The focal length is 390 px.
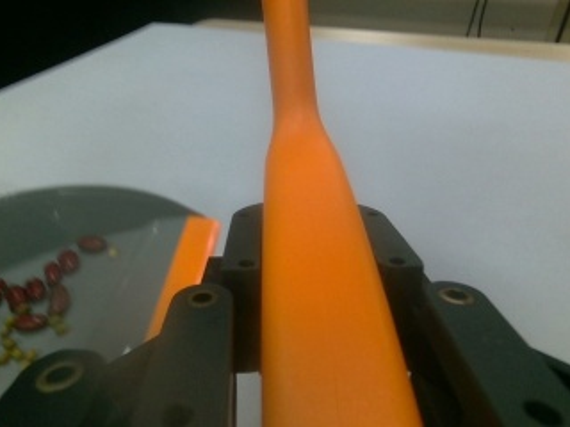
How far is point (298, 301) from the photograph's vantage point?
0.075m

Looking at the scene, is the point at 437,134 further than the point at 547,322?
Yes

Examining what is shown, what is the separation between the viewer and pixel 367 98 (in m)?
0.285

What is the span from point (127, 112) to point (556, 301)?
0.302 meters

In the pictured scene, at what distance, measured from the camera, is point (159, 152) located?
256 mm

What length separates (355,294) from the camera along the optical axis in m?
0.075

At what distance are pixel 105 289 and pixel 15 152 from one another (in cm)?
18.0

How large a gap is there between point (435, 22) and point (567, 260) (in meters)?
1.349

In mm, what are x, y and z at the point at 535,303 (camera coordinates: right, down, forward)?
(93, 33, 146)

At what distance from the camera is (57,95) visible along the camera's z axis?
0.354 metres

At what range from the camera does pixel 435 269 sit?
0.162 metres

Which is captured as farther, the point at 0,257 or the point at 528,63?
the point at 528,63

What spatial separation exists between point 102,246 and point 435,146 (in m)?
0.193

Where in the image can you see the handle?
(312, 221)

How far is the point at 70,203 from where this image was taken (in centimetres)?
22.1

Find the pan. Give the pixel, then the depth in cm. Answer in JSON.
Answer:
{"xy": [27, 232], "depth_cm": 20.5}

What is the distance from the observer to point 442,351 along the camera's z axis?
0.207 ft

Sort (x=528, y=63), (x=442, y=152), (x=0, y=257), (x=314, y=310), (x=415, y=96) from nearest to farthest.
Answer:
(x=314, y=310)
(x=0, y=257)
(x=442, y=152)
(x=415, y=96)
(x=528, y=63)

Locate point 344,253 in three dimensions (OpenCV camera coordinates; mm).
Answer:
(13, 9, 83)
